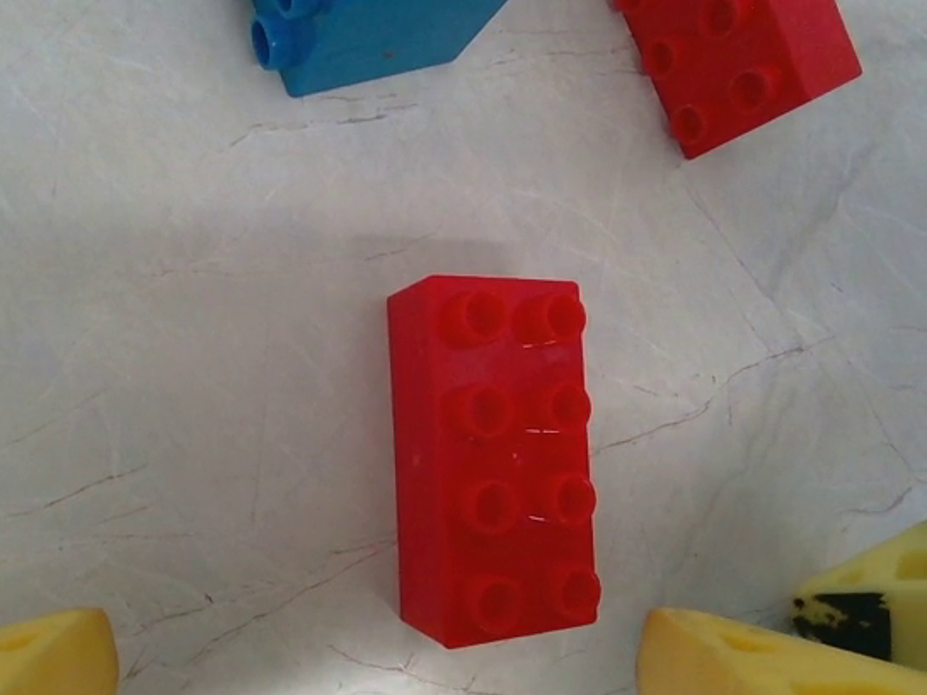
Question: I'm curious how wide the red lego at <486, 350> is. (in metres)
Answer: Roughly 0.035m.

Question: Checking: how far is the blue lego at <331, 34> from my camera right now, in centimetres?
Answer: Roughly 10.8cm.

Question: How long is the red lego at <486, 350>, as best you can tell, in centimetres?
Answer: Roughly 6.1cm.

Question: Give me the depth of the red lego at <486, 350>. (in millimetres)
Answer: Roughly 117mm.

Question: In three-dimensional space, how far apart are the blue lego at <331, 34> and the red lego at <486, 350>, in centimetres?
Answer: Roughly 5.8cm.

